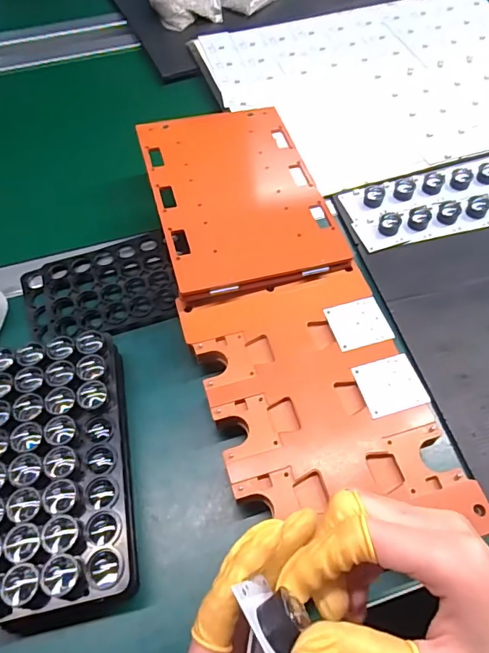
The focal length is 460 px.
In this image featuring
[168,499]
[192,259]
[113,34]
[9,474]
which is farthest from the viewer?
[113,34]

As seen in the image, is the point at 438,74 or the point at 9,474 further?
the point at 438,74

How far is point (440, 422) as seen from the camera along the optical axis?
376 millimetres

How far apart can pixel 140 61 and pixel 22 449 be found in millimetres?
663

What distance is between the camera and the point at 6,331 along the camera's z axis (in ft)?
1.42

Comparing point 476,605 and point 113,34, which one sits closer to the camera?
point 476,605

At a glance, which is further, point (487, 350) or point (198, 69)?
point (198, 69)

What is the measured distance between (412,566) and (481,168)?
470mm

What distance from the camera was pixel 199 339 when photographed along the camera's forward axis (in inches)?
15.33

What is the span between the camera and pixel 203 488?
0.36m

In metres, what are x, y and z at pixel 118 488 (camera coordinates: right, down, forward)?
(-0.089, 0.113, 0.323)

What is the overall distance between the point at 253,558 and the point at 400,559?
2.49 inches

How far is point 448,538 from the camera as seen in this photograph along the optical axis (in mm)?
186

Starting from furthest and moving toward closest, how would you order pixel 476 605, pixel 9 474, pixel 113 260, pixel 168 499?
1. pixel 113 260
2. pixel 168 499
3. pixel 9 474
4. pixel 476 605

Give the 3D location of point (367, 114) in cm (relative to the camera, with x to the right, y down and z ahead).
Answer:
(15.9, -27.4, 59.4)

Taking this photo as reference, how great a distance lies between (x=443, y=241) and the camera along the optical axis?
472 millimetres

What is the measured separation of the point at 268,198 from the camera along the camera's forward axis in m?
0.45

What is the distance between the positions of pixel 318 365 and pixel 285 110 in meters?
0.39

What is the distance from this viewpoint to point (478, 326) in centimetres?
42.0

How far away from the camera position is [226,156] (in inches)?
18.85

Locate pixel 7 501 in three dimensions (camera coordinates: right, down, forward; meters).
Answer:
(-0.157, 0.116, 0.306)

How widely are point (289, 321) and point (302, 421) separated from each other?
90 mm

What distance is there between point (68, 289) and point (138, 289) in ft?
0.23
